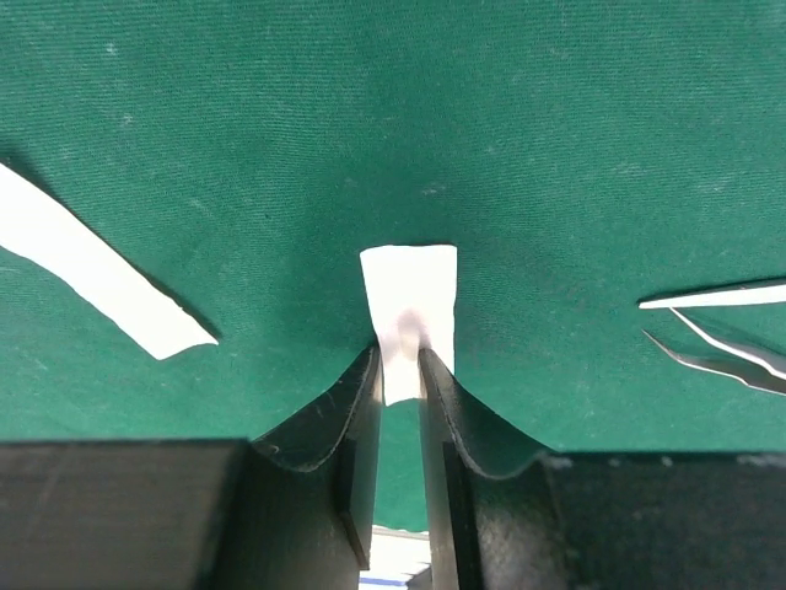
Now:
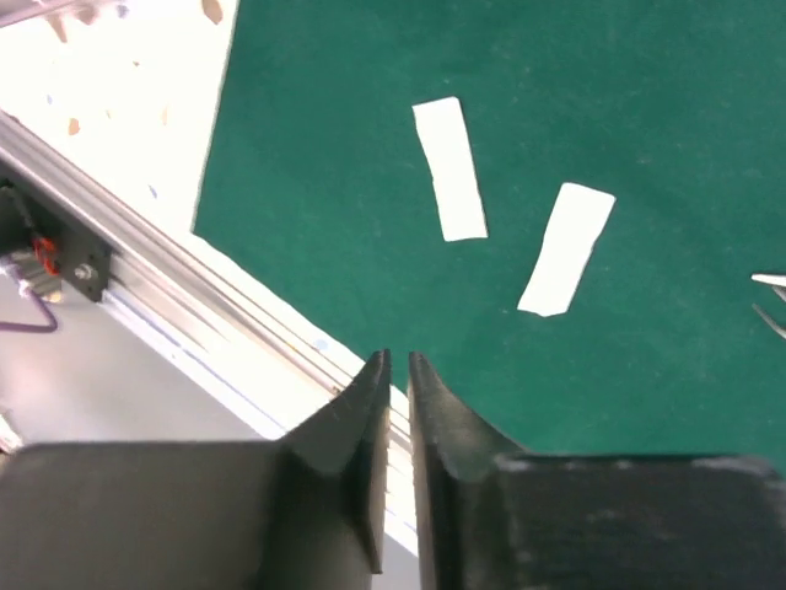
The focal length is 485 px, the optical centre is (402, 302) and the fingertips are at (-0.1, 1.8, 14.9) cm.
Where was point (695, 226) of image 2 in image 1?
[550, 265]
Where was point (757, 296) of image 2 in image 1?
[647, 322]
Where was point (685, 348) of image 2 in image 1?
[563, 393]
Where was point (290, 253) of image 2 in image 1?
out of view
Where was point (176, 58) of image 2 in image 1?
out of view
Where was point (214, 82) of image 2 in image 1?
out of view
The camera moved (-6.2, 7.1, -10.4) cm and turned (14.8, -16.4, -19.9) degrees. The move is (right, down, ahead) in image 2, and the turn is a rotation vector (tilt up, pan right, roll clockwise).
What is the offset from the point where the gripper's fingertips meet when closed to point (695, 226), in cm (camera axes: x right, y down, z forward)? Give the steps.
Match in image 1: (550, 265)
Lens distortion: small
Corrected for the turn = (550, 265) rotated by (-14.8, 16.4, 19.9) degrees = (708, 483)
Parallax in y = 483 − 226 = 257 px
Pixels from centre = 483 − 302 = 181 px
Depth = (focal length × move down − pixels from centre × move ahead) / parallax = (485 × 7.1 − 181 × (-10.4)) / 257 = (3443.5 − (-1882.4)) / 257 = 5325.9 / 257 = 20.7 cm
Right of the camera ≈ 12.7 cm
Down from the camera ≈ -3.3 cm
From the fingertips = (right, down, depth) − fingertips = (12.7, -3.3, 20.7) − (-0.1, 1.8, 14.9) = (12.8, -5.1, 5.8) cm
Is that point where the fingertips would close? no
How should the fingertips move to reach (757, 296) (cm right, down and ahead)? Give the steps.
Match in image 1: (647, 322)
Lens distortion: small
Corrected for the turn = (647, 322) rotated by (-14.8, 16.4, 19.9) degrees = (830, 610)
Parallax in y = 610 − 296 = 314 px
Pixels from centre = 610 − 302 = 308 px
Depth = (focal length × move down − pixels from centre × move ahead) / parallax = (485 × 7.1 − 308 × (-10.4)) / 314 = (3443.5 − (-3203.2)) / 314 = 6646.7 / 314 = 21.2 cm
Right of the camera ≈ 15.8 cm
Down from the camera ≈ -0.3 cm
From the fingertips = (right, down, depth) − fingertips = (15.8, -0.3, 21.2) − (-0.1, 1.8, 14.9) = (15.9, -2.1, 6.3) cm
Is that point where the fingertips would close? no
